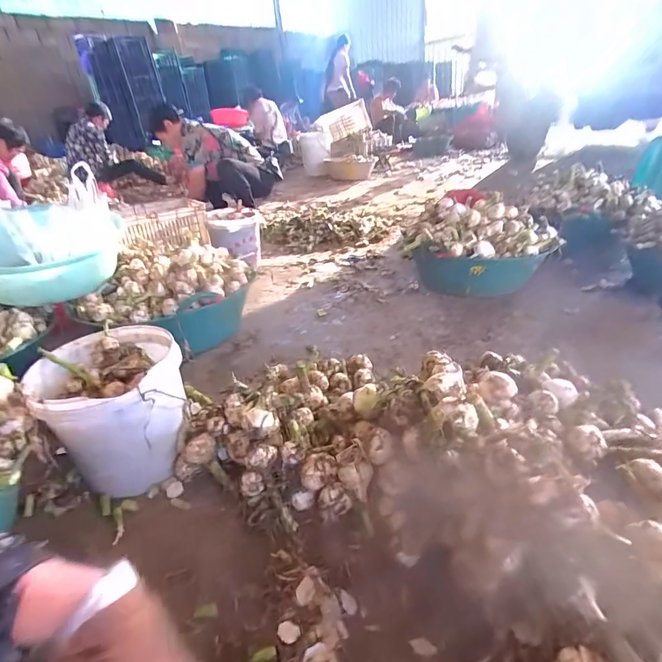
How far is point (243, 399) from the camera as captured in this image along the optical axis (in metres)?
0.723

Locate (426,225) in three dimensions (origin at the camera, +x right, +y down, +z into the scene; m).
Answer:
(0.335, -0.371, 1.373)

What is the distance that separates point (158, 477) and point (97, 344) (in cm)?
28.8

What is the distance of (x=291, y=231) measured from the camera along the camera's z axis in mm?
2090

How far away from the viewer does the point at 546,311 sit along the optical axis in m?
1.233

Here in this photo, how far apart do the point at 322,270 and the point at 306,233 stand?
17.00 inches

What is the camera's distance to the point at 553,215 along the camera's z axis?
5.005ft

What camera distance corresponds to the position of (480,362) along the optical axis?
958 millimetres

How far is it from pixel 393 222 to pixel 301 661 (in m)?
2.084

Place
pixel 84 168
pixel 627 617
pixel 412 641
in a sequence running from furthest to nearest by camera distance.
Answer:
pixel 84 168
pixel 412 641
pixel 627 617

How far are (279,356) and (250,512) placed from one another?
546mm

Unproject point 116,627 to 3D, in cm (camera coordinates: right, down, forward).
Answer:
(-14.6, 20.2, 26.6)

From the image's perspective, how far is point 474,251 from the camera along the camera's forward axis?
1.258m

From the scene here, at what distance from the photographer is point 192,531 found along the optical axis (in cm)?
65.7

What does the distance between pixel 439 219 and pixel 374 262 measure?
0.387 metres

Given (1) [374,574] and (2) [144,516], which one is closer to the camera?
(1) [374,574]

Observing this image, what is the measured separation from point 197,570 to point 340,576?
22.0 centimetres

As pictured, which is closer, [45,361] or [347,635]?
[347,635]

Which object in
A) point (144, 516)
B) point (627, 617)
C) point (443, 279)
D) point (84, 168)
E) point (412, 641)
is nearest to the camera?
point (627, 617)

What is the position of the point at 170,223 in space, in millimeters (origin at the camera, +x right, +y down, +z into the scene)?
(-672, -448, 1632)

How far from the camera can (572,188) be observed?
5.154 feet

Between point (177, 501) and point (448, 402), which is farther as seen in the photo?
point (177, 501)

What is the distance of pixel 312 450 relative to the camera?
0.682m
